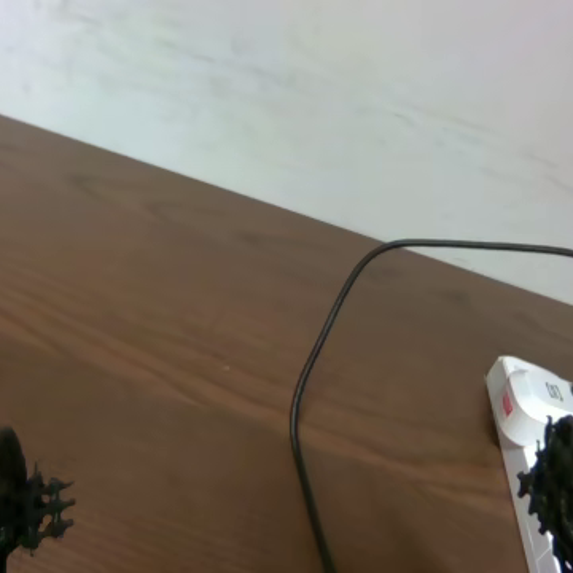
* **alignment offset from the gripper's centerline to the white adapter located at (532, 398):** right: 16 centimetres, then down: 13 centimetres
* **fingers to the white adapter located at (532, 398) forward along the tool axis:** 20 centimetres
